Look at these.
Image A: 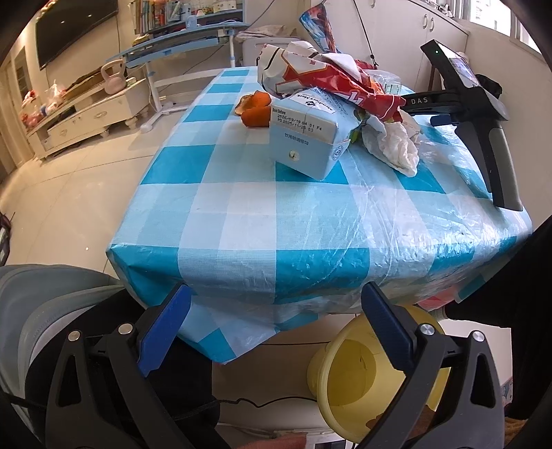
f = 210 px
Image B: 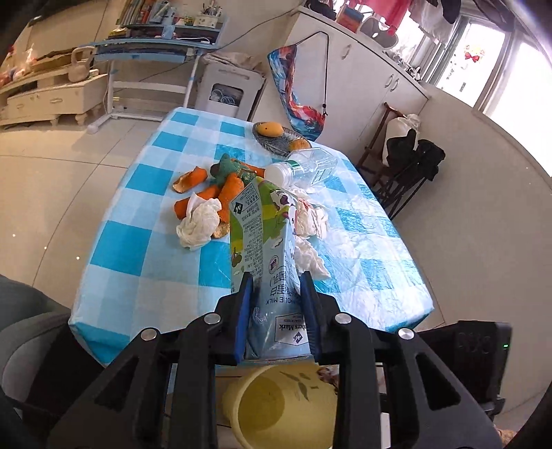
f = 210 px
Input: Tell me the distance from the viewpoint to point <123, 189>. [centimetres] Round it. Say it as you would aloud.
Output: twenty-one centimetres
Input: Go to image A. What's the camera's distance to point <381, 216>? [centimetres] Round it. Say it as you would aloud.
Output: thirteen centimetres
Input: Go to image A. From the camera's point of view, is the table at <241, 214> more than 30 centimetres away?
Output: no
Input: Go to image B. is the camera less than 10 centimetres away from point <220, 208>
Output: no
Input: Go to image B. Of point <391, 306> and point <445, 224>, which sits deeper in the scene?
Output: point <445, 224>
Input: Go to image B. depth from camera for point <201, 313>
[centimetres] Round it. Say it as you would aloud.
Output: sixteen centimetres
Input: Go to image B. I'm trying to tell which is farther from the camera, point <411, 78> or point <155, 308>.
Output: point <411, 78>
